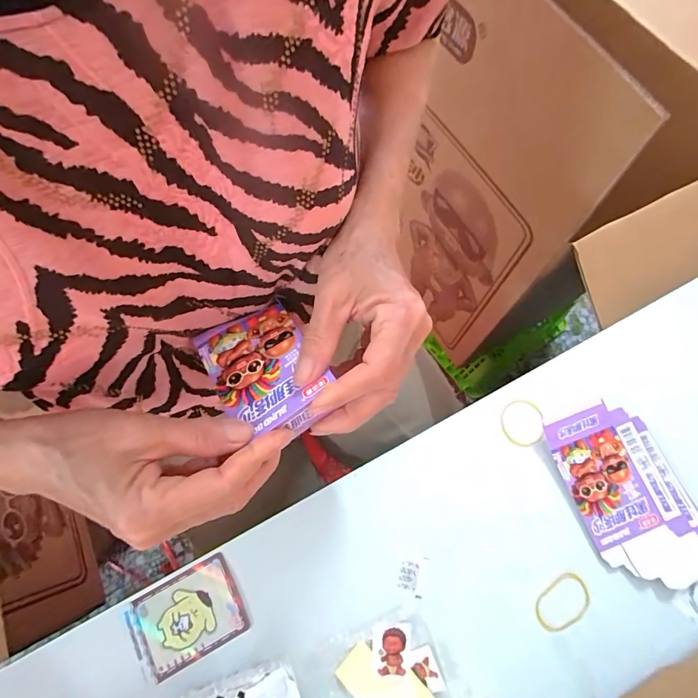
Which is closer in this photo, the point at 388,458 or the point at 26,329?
the point at 26,329

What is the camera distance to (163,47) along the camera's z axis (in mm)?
163

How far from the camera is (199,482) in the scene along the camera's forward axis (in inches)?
8.33

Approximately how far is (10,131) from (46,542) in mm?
693

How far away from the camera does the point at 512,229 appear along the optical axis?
55.2cm

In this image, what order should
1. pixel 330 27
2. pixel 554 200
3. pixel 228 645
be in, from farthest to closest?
pixel 554 200 → pixel 228 645 → pixel 330 27

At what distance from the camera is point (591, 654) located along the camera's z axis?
1.097 feet

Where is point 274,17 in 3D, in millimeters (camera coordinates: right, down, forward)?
(-30, -133, 169)

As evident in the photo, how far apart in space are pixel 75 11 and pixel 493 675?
45.7 cm

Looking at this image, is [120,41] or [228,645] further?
[228,645]

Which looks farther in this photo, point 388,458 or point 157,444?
point 388,458

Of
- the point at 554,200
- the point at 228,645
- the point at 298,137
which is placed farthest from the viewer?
the point at 554,200

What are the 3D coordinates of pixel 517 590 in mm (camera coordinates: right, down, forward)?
(139, 199, 347)

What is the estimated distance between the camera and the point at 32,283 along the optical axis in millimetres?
185

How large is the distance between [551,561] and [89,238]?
0.40m

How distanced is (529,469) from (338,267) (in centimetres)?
26.7

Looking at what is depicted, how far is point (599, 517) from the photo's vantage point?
36.5cm

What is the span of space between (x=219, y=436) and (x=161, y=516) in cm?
4.7

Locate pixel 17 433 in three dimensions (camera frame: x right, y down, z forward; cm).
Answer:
(-16.3, 4.2, 20.7)

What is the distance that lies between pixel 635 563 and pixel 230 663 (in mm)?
339

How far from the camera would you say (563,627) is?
33.9 centimetres

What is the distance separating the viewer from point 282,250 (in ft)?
0.79

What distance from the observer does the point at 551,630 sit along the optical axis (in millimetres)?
339
